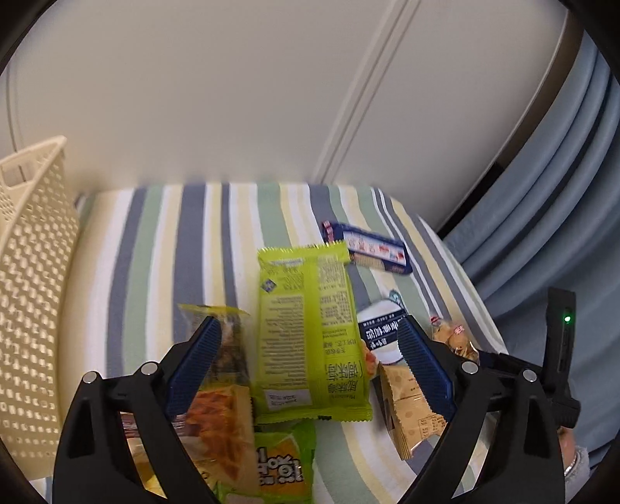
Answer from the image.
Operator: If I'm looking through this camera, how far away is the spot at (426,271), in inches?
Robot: 12in, roughly.
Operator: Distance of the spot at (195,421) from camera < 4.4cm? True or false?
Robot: False.
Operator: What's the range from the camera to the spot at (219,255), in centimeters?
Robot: I'd say 22cm.
